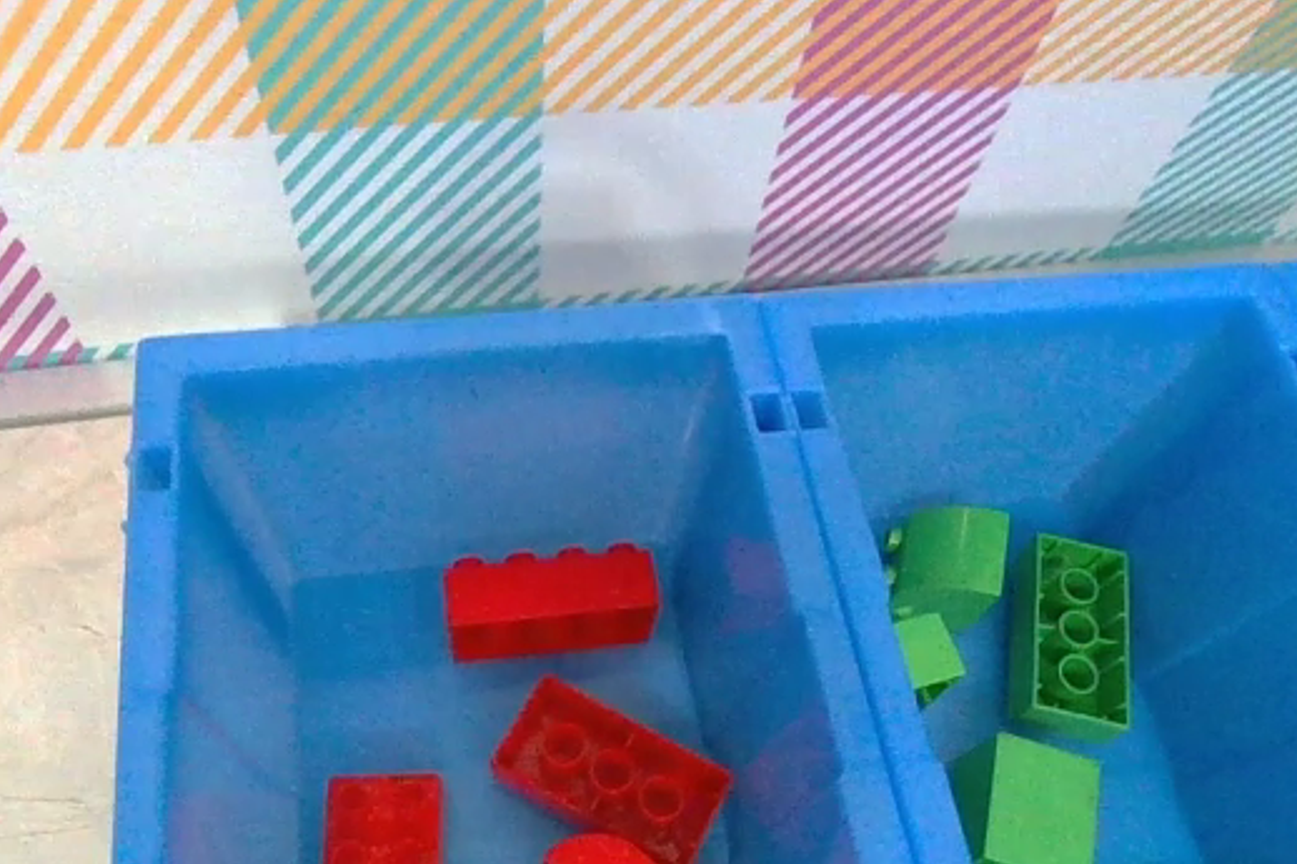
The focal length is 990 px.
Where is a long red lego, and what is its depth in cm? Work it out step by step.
Position in the image: (529, 602)
Endpoints: (446, 611), (660, 590)
Size in pixels = sqrt((660 - 446)**2 + (611 - 590)**2) = 215 px
True size ~ 6.5 cm
Depth = focal length * true size / size in pixels = 990 * 6.5 / 215 = 29.9 cm
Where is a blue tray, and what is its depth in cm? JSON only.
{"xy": [1193, 424], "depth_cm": 30.1}
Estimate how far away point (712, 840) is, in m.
0.300
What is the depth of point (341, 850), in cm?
27.0
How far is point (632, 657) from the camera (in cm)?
32.5
